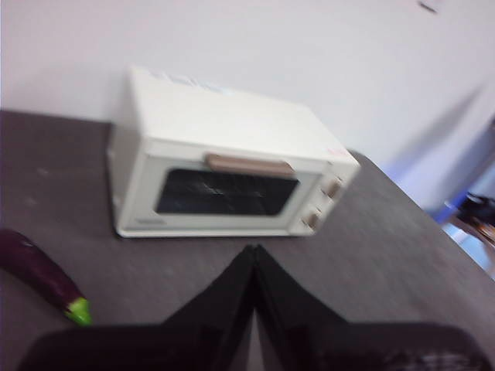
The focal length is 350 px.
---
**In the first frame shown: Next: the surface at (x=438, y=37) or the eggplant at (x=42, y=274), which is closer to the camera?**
the eggplant at (x=42, y=274)

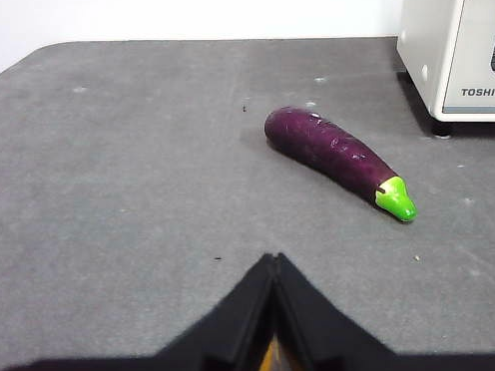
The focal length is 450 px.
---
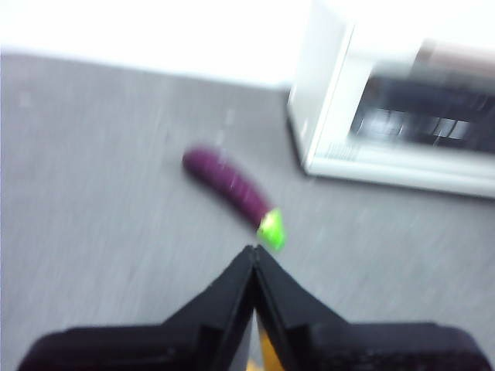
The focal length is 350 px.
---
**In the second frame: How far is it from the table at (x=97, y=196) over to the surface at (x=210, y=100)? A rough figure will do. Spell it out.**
two hundred five millimetres

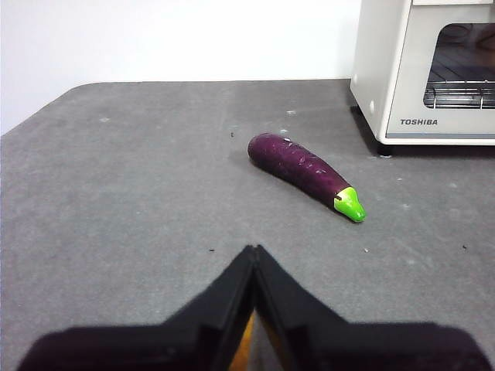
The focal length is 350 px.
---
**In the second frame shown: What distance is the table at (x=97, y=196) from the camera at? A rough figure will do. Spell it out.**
three hundred seventy-six millimetres

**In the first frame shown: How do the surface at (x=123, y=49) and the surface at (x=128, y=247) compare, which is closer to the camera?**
the surface at (x=128, y=247)

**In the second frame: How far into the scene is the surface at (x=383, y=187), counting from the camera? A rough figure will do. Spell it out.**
three hundred twenty-seven millimetres

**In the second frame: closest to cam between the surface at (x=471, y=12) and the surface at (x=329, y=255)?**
the surface at (x=329, y=255)

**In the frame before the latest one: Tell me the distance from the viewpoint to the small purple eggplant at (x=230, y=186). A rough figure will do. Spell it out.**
three hundred seventy-seven millimetres

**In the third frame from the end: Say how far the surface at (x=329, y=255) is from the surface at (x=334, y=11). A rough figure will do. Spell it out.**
five hundred twenty-two millimetres

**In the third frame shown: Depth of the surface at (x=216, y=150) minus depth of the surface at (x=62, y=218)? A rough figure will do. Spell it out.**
one hundred fifty-five millimetres

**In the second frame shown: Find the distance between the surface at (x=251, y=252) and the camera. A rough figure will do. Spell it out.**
three hundred nine millimetres

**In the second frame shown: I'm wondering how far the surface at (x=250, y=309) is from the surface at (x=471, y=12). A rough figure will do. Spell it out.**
three hundred fifty-three millimetres

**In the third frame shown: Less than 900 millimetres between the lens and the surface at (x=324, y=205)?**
yes

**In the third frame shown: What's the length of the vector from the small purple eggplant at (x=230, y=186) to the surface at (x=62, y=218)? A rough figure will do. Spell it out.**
one hundred sixty-seven millimetres

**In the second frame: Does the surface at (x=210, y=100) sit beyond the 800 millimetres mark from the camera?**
no

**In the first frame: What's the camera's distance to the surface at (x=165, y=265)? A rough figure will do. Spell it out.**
five hundred twenty-three millimetres

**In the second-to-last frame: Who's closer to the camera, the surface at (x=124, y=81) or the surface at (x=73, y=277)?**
the surface at (x=73, y=277)

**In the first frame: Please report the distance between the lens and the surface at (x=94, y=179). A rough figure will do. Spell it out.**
six hundred nine millimetres

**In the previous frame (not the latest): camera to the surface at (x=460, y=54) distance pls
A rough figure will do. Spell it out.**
three hundred fifty-four millimetres

